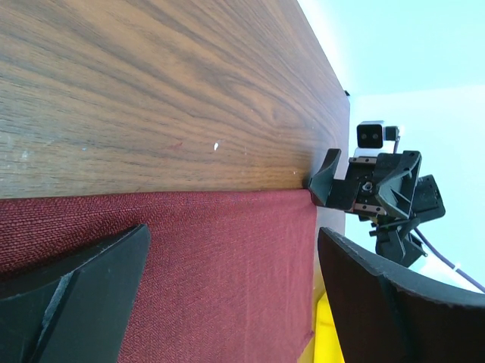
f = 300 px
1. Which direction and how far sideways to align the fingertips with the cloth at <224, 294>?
0.010 meters left
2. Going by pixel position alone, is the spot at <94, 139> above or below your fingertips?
above
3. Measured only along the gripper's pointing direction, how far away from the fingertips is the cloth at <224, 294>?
0.009 meters
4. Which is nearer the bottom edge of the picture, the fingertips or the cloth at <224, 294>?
the cloth at <224, 294>
